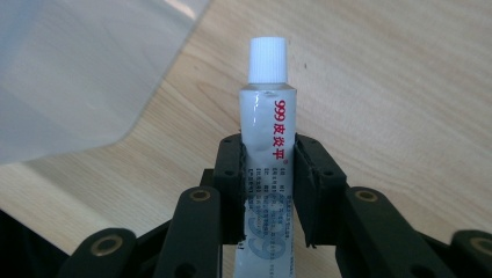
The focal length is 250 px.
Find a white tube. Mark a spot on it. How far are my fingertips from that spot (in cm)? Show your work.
Where the fingertips would meet: at (265, 153), depth ≈ 11.2 cm
White tube: at (267, 96), depth ≈ 8.9 cm
Forward = object depth - fingertip depth = 8.9 - 11.2 = -2.3 cm
Right of the fingertips ≈ -0.1 cm
Down from the fingertips ≈ -2.1 cm
Distance = √(forward² + right² + down²) = √((-2.3)² + (-0.1)² + (-2.1)²) = 3.1 cm
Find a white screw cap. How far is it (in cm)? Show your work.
Location: (268, 48)
Edge pixels: (267, 37), (267, 82)
Size in the image = 82 - 37 = 45 px
True size ≈ 1.6 cm
Distance = focal length · true size / size in the image = 250 · 1.6 / 45 = 8.9 cm
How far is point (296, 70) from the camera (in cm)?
14.1
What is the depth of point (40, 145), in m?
0.154
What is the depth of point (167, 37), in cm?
14.4
